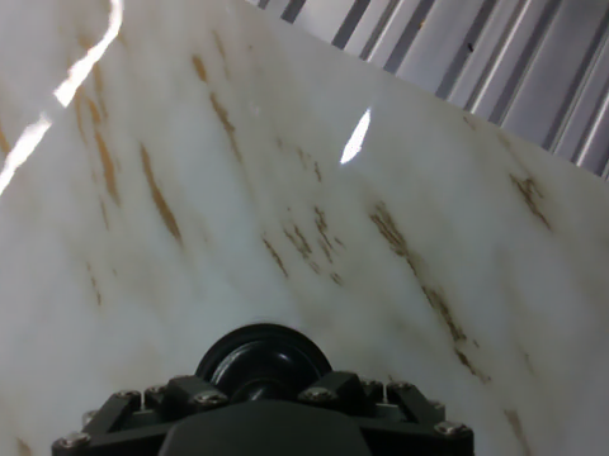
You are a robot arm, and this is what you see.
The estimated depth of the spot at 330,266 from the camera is 37.2 cm.
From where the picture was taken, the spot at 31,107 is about 37.2 cm away.
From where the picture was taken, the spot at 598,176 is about 39.8 cm away.
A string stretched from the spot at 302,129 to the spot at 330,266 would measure 9.4 cm.
